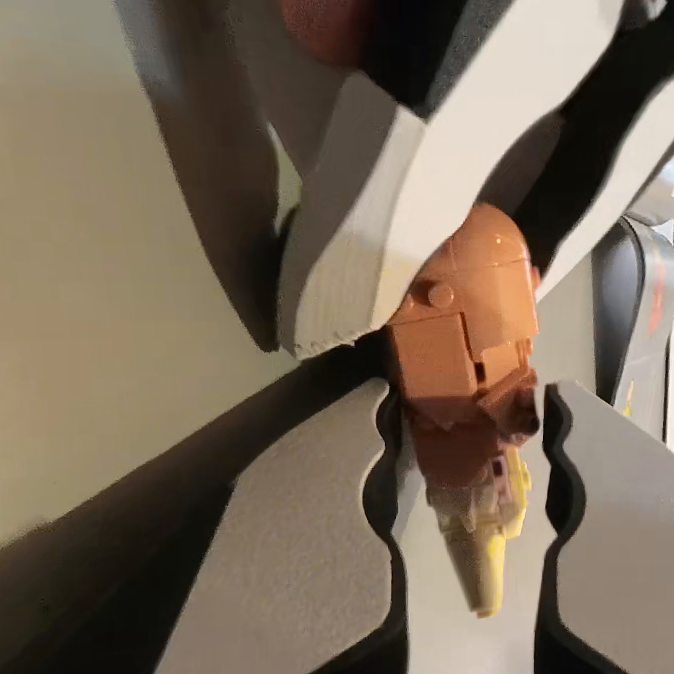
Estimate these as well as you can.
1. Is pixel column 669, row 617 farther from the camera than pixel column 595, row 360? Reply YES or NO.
NO
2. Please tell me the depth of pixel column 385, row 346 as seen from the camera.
15.3 centimeters
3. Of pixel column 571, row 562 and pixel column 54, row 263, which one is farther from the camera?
Pixel column 54, row 263
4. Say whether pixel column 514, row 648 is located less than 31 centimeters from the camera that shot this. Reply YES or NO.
YES
